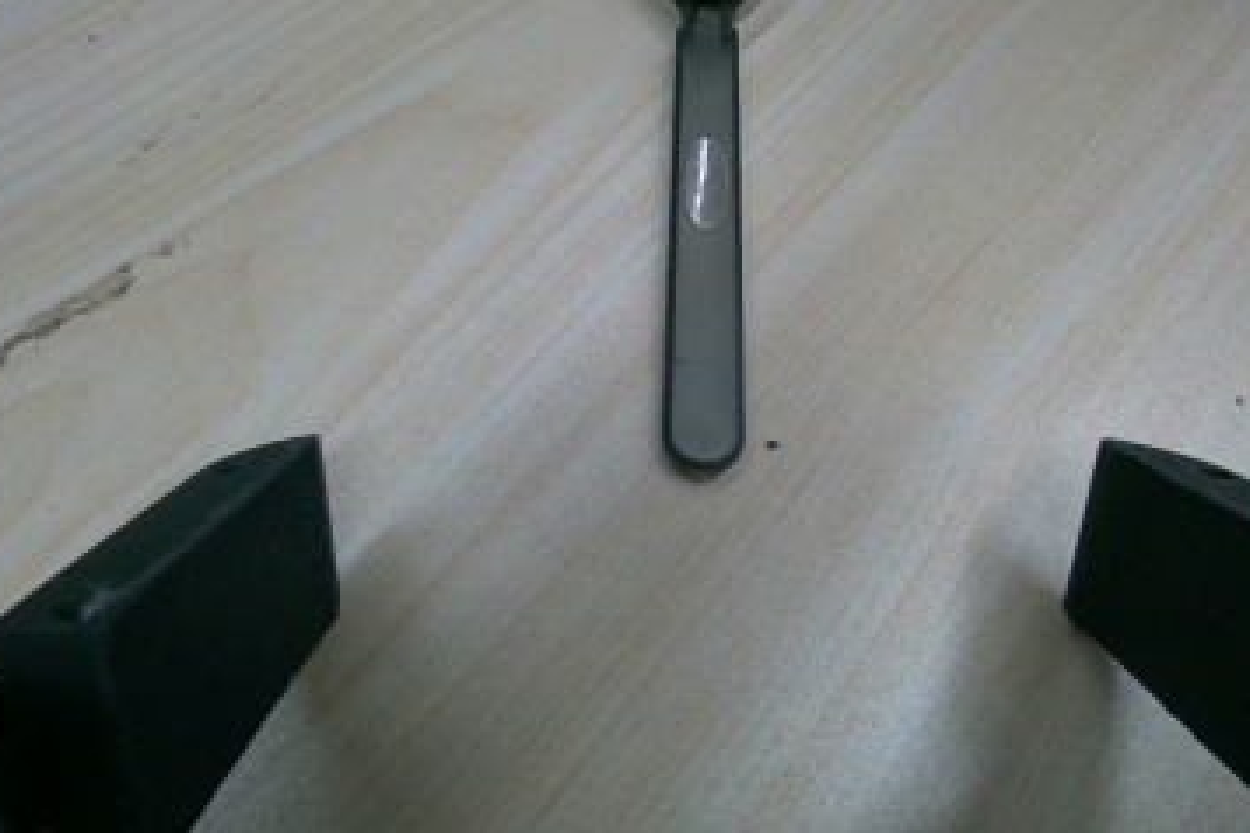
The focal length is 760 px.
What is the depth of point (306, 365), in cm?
11.4
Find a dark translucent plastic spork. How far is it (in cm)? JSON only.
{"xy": [702, 414], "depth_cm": 10.7}
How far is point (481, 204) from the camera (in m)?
0.13
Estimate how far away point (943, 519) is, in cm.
10.4
